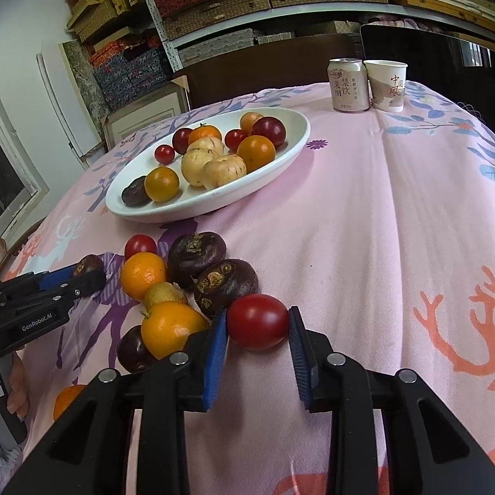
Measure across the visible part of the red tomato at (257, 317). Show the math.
True size ≈ 2.8 cm
Opposite edges: (257, 293), (257, 350)
Size in the image = 350 − 293 = 57 px
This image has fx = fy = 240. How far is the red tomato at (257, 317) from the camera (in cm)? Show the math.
Depth = focal length × true size / size in the image = 240 × 2.8 / 57 = 11.8 cm
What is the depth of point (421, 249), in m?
0.135
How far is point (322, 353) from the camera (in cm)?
8.2
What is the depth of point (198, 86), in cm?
98.1
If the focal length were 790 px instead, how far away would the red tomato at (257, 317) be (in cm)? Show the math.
Depth = focal length × true size / size in the image = 790 × 2.8 / 57 = 38.8 cm
